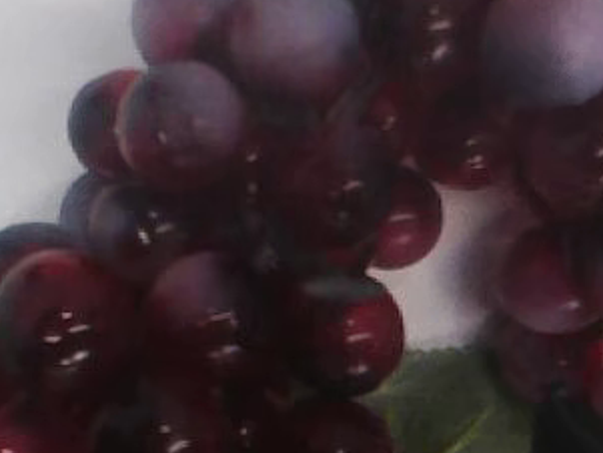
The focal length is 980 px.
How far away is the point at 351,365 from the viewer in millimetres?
132

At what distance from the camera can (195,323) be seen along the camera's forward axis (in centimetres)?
12.9

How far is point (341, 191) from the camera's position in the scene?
0.135 meters

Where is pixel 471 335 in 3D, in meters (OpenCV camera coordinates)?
(0.032, 0.021, 0.189)

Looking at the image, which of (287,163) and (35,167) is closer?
(287,163)

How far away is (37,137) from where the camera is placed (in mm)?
177

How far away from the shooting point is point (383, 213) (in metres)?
0.140

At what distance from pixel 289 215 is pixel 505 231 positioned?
64mm

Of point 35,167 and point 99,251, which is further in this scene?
point 35,167

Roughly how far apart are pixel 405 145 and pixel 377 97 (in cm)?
1.0

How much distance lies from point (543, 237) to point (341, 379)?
4.6 cm

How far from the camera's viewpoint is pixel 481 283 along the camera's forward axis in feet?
0.617

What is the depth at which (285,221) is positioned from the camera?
0.452ft

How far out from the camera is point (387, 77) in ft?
0.466

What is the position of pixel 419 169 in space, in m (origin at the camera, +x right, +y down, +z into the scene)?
(0.018, -0.009, 0.153)

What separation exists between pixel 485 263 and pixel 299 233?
61 millimetres

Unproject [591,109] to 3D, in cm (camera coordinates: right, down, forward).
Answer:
(4.0, -1.6, 13.8)

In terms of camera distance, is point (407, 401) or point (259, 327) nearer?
point (259, 327)

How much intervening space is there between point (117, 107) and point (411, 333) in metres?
0.073

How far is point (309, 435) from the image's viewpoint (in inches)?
5.18
